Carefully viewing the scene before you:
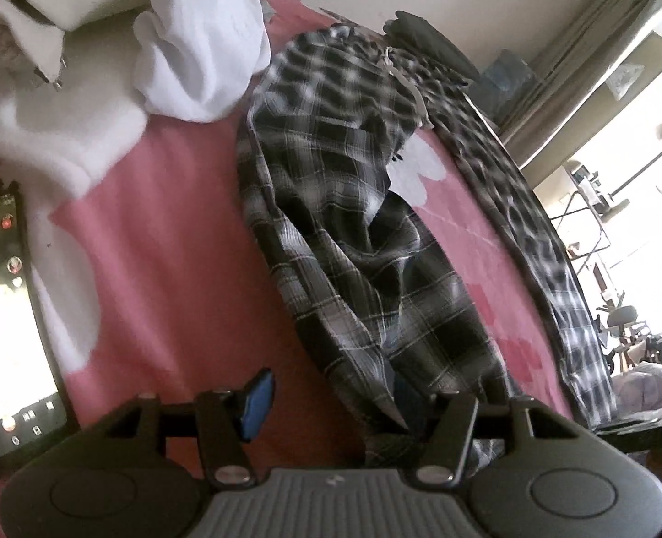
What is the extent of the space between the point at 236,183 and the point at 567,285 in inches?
19.38

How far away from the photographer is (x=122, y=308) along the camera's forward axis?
0.469ft

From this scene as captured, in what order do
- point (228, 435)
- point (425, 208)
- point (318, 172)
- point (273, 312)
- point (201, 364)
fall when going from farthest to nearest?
1. point (425, 208)
2. point (318, 172)
3. point (273, 312)
4. point (201, 364)
5. point (228, 435)

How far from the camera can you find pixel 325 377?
0.166 m

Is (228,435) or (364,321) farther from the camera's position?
(364,321)

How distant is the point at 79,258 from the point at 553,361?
0.436 m

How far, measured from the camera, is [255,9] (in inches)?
9.96

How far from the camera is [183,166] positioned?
209 millimetres

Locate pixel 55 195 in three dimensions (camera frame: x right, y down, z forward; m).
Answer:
(-0.154, -0.044, 0.142)

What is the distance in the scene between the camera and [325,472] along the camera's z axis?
6.1 cm

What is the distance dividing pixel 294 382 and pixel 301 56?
0.385 metres

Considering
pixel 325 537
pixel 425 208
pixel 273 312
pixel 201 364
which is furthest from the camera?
pixel 425 208

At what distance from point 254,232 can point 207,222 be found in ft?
0.098

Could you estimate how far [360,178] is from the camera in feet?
0.857

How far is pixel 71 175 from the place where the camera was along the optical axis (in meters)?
0.145

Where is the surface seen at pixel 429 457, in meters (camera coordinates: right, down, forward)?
(0.021, 0.040, 0.063)

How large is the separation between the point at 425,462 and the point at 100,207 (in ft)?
0.652

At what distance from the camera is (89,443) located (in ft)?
0.191

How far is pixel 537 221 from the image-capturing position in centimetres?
50.0

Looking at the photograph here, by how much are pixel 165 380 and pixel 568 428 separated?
0.155 m

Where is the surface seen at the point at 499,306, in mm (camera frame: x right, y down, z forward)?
(167, 35, 309)
